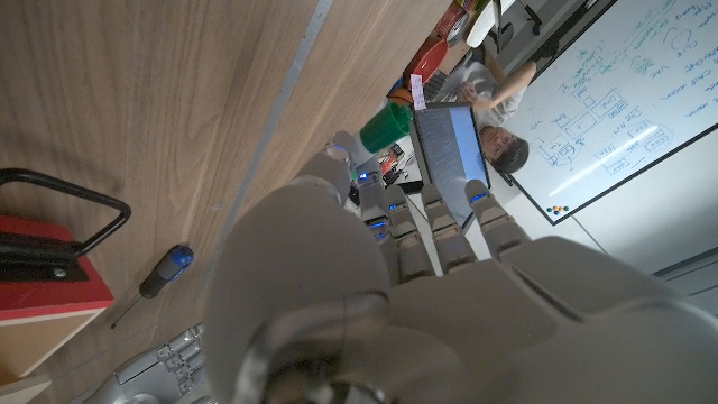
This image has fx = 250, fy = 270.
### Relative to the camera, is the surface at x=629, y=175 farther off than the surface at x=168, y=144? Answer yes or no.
Yes.

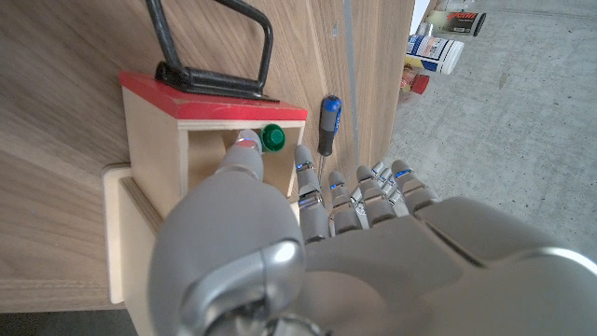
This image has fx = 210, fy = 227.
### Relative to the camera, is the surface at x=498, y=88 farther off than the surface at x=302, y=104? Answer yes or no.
Yes.

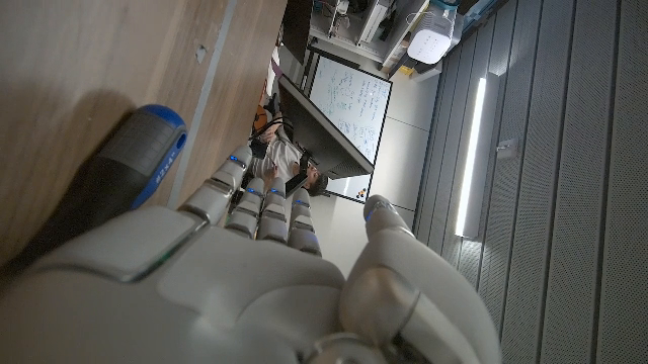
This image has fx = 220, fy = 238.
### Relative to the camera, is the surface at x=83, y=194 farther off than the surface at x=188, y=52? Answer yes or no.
No.

